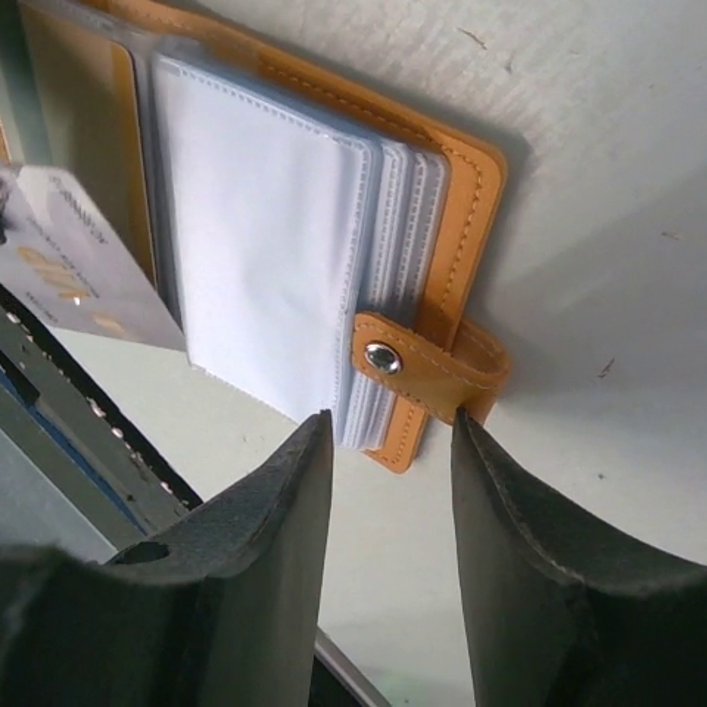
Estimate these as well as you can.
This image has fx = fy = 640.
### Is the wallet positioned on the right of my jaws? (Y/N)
N

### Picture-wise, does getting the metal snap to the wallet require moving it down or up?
up

